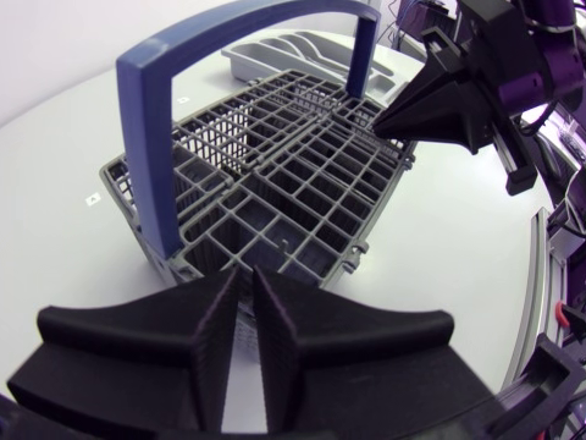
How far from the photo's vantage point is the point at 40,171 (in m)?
0.26

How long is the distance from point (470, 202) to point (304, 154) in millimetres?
333

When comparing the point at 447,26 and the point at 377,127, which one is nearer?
the point at 377,127

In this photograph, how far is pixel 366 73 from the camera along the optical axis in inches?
7.62

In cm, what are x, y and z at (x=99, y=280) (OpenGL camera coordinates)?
(-17.7, -6.1, -20.9)

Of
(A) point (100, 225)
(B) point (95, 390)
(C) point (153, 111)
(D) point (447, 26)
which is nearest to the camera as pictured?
(B) point (95, 390)

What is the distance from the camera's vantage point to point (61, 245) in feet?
0.71

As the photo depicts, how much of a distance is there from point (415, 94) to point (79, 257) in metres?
0.33

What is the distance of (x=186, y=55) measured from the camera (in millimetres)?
61

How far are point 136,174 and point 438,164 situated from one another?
45.2cm

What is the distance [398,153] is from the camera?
187mm

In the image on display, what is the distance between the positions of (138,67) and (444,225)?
37.0 centimetres

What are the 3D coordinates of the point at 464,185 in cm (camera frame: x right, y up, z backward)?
(28.7, 5.0, -39.3)

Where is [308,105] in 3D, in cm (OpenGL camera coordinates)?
(1.4, 8.9, -20.6)

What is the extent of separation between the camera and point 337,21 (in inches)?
40.32

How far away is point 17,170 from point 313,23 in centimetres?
111.0

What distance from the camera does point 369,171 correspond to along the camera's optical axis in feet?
0.56

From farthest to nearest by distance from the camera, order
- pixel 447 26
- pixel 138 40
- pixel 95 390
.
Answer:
pixel 447 26 → pixel 138 40 → pixel 95 390

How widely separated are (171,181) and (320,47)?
0.65 meters

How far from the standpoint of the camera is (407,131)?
0.18m

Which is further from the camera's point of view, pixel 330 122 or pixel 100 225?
pixel 100 225

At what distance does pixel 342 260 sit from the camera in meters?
0.12

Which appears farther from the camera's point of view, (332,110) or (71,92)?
(71,92)
